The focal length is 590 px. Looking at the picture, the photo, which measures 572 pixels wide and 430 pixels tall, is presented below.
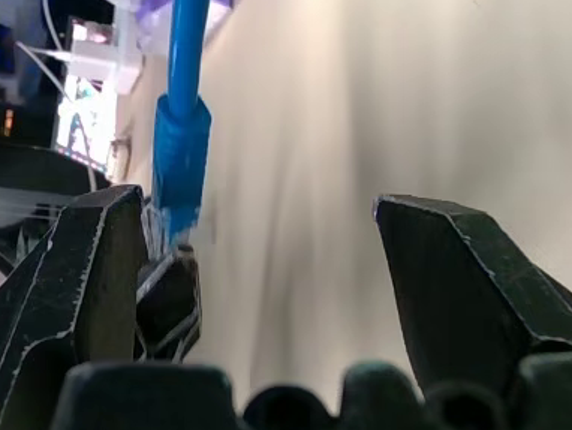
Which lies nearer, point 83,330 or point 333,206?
point 83,330

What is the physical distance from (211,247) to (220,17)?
155 mm

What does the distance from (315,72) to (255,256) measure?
9.9 cm

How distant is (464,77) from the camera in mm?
182

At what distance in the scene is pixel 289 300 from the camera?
26.8cm

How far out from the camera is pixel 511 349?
0.234ft

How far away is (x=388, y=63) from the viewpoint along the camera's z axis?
0.22 m

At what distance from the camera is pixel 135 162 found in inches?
23.96

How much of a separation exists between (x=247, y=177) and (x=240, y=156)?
0.061 feet

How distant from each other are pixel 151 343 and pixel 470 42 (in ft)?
0.42

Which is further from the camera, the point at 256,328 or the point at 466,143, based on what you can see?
the point at 256,328

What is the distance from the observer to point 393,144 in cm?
21.1

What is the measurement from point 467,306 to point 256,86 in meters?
0.26

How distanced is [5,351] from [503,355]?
0.06 metres

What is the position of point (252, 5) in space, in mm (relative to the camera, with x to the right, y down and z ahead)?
(-20, -123, 345)

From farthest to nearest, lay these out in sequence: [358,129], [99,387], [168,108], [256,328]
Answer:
1. [256,328]
2. [358,129]
3. [168,108]
4. [99,387]

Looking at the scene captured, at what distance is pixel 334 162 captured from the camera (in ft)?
0.80

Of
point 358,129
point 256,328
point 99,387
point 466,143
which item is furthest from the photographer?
point 256,328

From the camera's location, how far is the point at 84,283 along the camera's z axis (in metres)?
0.07

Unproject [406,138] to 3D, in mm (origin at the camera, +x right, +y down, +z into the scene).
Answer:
(40, -26, 204)

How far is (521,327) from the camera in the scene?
0.228ft

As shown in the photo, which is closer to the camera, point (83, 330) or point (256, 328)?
point (83, 330)

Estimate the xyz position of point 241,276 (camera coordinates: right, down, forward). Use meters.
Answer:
(-0.024, 0.033, 0.321)
